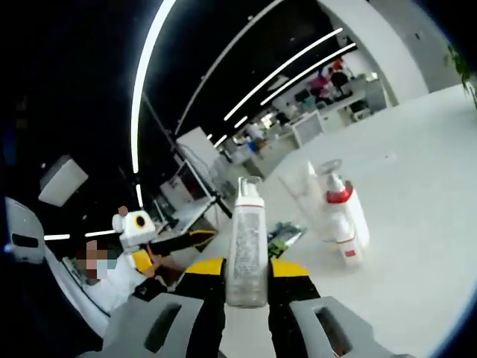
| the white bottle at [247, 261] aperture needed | 2.5 cm |
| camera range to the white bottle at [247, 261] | 9.5 cm |
